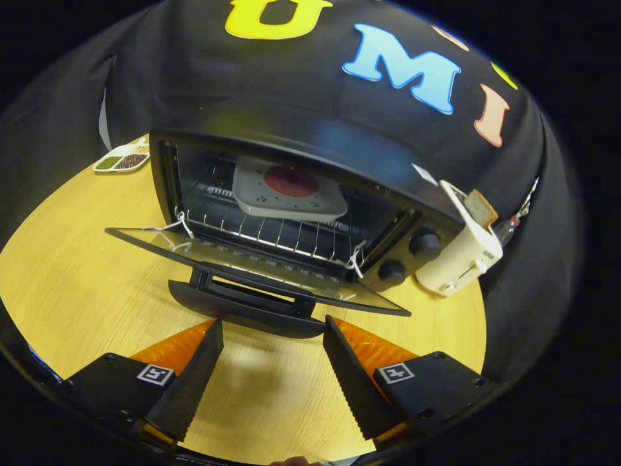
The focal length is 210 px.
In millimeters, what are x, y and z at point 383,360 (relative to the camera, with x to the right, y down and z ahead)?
(42, 74, 83)

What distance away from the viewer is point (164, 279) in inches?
7.71

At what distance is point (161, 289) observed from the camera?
0.19m

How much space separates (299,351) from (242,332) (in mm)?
68

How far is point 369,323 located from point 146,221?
361mm

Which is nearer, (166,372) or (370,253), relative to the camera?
(166,372)

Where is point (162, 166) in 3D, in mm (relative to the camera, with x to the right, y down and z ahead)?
(-133, -73, 147)

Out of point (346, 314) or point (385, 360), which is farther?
point (346, 314)

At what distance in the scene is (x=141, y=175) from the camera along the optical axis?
11.71 inches

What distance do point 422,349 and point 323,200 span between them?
0.31 meters

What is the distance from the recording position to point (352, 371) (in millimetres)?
81

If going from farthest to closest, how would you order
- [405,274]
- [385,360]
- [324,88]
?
[324,88], [405,274], [385,360]

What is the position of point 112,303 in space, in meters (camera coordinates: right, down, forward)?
(-0.222, 0.096, 0.141)

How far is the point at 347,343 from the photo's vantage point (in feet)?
0.34

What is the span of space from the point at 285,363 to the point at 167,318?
0.14 meters

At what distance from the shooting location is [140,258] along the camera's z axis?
0.20 m

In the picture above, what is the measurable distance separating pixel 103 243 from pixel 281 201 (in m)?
0.27

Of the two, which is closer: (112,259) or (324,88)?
(112,259)

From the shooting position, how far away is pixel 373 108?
1.613 feet

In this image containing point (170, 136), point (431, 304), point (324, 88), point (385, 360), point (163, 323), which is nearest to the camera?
point (385, 360)

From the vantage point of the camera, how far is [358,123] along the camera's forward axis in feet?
1.76

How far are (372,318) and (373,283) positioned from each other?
62 millimetres

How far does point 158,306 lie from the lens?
171mm
